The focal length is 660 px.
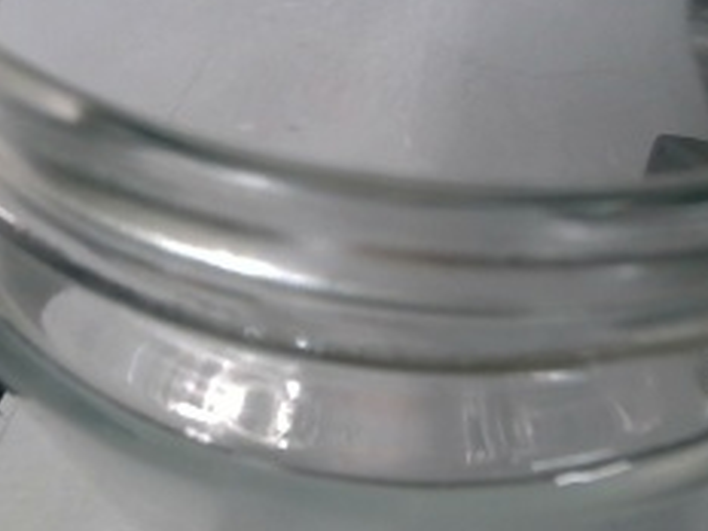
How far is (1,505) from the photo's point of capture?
0.16 m

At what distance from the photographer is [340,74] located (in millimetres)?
247

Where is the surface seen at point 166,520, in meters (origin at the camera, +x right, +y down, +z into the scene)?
(-0.047, 0.063, 0.165)

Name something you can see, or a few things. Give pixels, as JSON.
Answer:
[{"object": "clear glass jar", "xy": [389, 318]}]

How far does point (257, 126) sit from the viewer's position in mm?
232

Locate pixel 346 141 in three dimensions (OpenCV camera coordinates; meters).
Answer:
(-0.003, -0.044, 0.232)

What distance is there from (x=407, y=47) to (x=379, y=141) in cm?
4.8

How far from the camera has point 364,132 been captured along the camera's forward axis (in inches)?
9.26

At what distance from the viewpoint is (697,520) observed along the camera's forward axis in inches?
7.37

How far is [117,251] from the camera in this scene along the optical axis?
90 mm

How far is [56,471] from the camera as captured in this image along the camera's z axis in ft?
0.55

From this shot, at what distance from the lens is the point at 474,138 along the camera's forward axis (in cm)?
23.8
